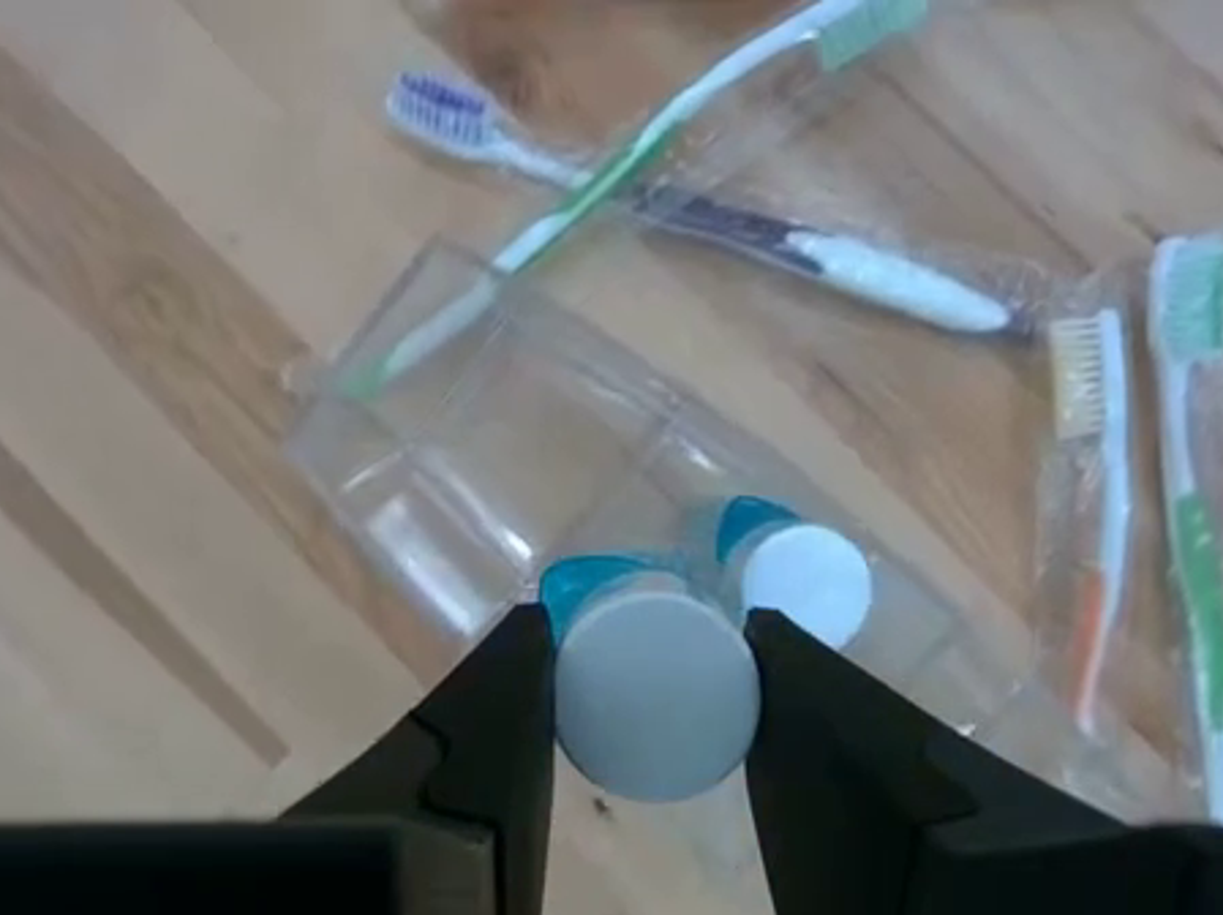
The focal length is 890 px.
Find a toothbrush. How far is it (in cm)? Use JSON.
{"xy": [1194, 260], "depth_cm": 22.4}
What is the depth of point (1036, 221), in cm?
23.1
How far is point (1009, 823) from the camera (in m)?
0.058
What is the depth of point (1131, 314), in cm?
22.9
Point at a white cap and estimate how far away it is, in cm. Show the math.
Location: (655, 665)
Endpoints: (657, 592), (657, 801)
Size in pixels = 801 - 592 = 209 px
Physical size: about 2.2 cm
Distance = focal length * physical size / size in pixels = 890 * 2.2 / 209 = 9.4 cm
